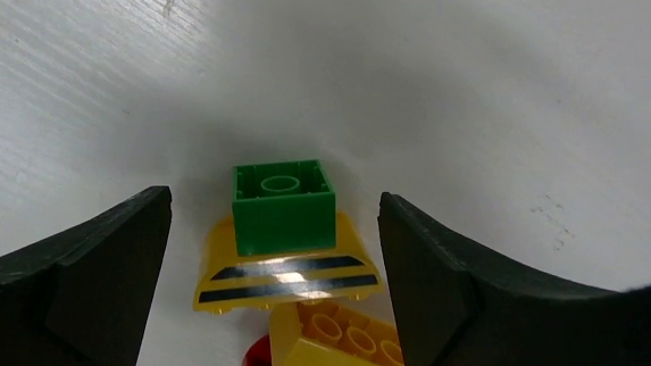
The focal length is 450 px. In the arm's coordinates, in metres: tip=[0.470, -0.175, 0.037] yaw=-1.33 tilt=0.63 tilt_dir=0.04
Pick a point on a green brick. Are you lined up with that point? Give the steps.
Green brick: pixel (283, 204)
Where the gripper would land if it went straight down: (271, 201)
Offset right in the image ~ 0.002 m
Offset up in the image ~ 0.005 m
Image right, in the arm's axes = (cos(yaw), sin(yaw)) = (cos(-1.33), sin(-1.33)) = (0.238, -0.971)
Image up, in the arm's axes = (-sin(yaw), cos(yaw)) = (0.971, 0.238)
Move = offset right * image right + offset up * image up = 0.002 * (0.238, -0.971) + 0.005 * (0.971, 0.238) = (0.005, -0.001) m
Goal = tip + move = (0.470, -0.175) + (0.005, -0.001) = (0.475, -0.176) m
Length of the move = sqrt(0.005**2 + (-0.001)**2) = 0.005 m
Lined up (within 0.02 m)? 0.005 < 0.02, so yes
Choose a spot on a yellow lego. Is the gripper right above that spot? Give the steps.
Yellow lego: pixel (333, 351)
Where the gripper would land if it went straight down: (271, 201)
Offset right in the image ~ 0.020 m
Offset up in the image ~ -0.051 m
Image right, in the arm's axes = (cos(yaw), sin(yaw)) = (cos(-1.33), sin(-1.33)) = (0.238, -0.971)
Image up, in the arm's axes = (-sin(yaw), cos(yaw)) = (0.971, 0.238)
Move = offset right * image right + offset up * image up = 0.020 * (0.238, -0.971) + (-0.051) * (0.971, 0.238) = (-0.045, -0.032) m
Goal = tip + move = (0.470, -0.175) + (-0.045, -0.032) = (0.425, -0.207) m
Length of the move = sqrt((-0.045)**2 + (-0.032)**2) = 0.055 m
Lined up (within 0.02 m)? 0.055 >= 0.02, so no
